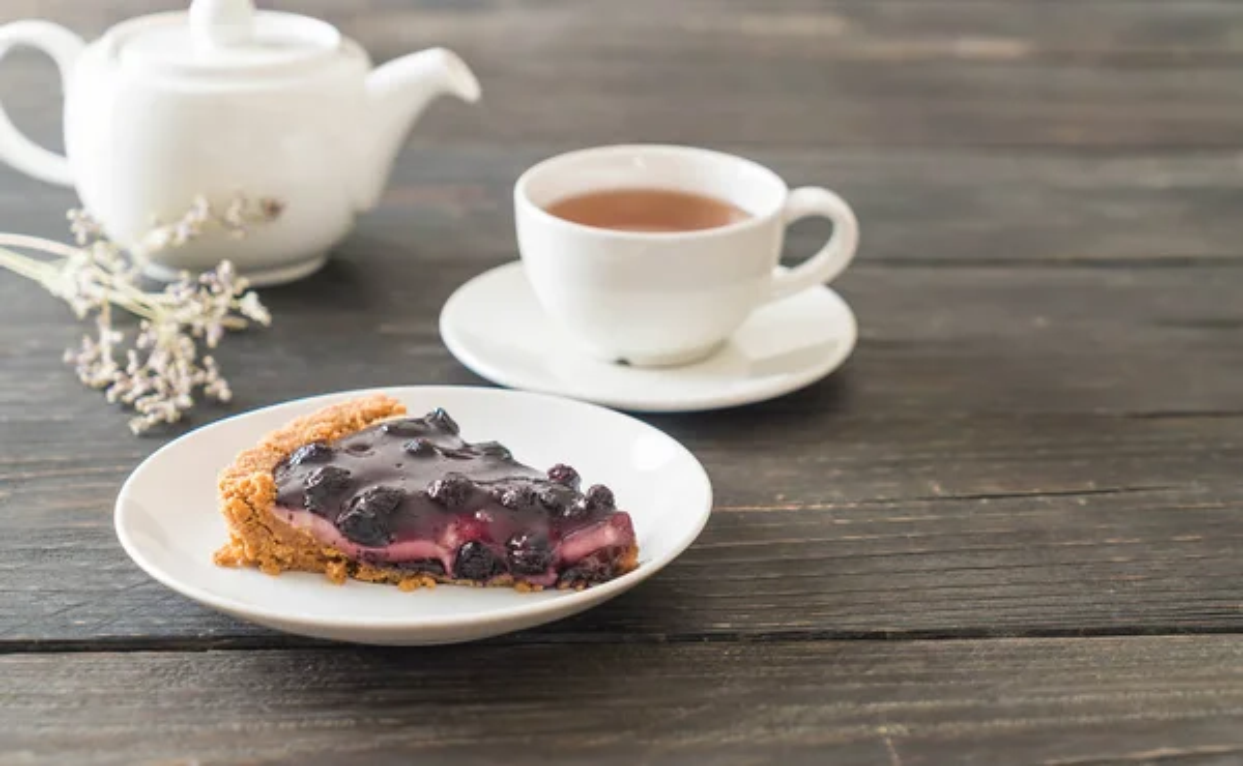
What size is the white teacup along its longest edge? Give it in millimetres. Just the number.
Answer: 112
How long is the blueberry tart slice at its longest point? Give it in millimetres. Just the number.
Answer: 115
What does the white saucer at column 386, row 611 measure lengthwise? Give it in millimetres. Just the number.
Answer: 168
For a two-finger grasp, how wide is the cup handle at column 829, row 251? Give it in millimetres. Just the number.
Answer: 28
